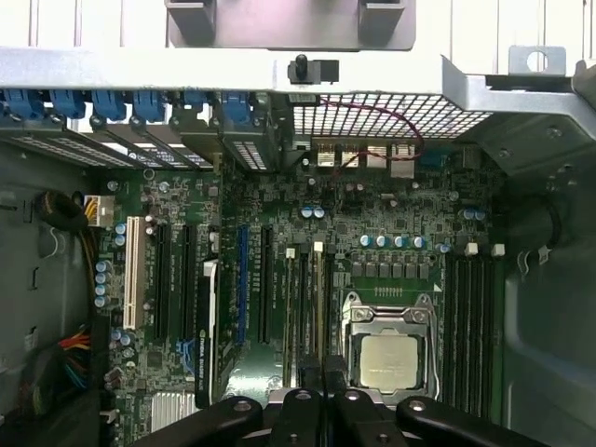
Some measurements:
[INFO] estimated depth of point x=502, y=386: 28.5 cm
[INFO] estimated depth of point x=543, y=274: 24.7 cm
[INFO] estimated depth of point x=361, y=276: 28.8 cm
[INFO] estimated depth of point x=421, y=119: 21.6 cm
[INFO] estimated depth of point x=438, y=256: 28.9 cm
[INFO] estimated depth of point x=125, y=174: 29.4 cm
